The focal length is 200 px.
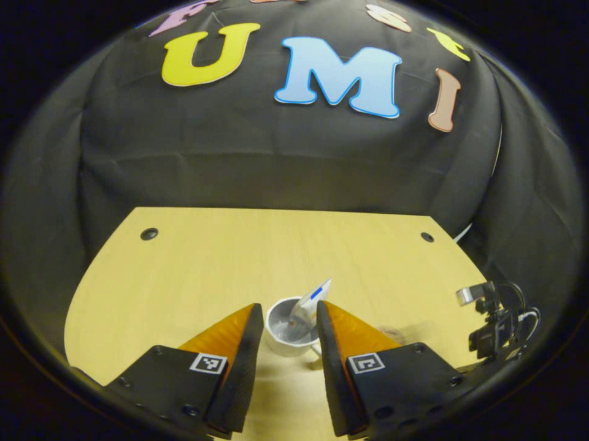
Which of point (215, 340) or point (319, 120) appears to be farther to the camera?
point (319, 120)

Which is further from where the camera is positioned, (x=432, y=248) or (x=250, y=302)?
(x=432, y=248)

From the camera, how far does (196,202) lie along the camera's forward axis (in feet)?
2.121

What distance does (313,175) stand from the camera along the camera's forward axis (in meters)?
0.650

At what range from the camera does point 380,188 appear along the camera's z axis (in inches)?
26.55

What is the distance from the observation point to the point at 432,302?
358mm

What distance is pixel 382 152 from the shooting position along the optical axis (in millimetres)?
602

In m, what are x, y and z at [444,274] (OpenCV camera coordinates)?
(0.457, 0.181, 0.447)

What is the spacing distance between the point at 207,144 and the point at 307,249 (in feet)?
1.648

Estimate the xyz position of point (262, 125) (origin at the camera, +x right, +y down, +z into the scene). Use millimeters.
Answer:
(-101, -352, 562)

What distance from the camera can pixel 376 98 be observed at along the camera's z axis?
0.480m

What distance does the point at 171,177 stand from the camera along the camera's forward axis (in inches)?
23.34

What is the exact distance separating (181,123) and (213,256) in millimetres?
524

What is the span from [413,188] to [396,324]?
1.959ft

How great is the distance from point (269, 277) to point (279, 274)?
1.04 inches

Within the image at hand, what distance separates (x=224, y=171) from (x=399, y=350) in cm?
67.2

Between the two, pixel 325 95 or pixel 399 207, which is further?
pixel 399 207

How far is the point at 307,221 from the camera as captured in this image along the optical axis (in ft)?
2.042

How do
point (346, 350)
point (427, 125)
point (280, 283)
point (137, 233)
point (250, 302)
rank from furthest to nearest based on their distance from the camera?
point (427, 125)
point (137, 233)
point (280, 283)
point (250, 302)
point (346, 350)

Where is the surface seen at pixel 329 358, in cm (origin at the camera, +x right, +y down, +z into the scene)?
(1.8, 7.9, 7.5)

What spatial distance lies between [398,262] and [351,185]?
343mm

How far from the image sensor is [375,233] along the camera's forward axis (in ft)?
1.997

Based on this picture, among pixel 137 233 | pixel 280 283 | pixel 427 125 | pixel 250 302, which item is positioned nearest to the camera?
pixel 250 302
